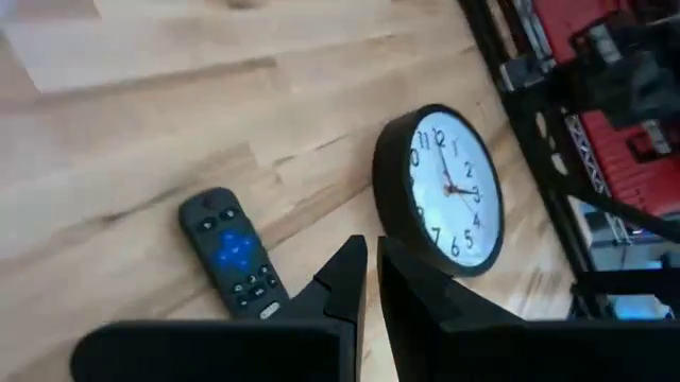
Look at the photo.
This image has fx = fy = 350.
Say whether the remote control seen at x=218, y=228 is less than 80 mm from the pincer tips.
no
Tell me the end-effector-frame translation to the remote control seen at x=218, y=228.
left 102 mm, down 54 mm, forward 133 mm
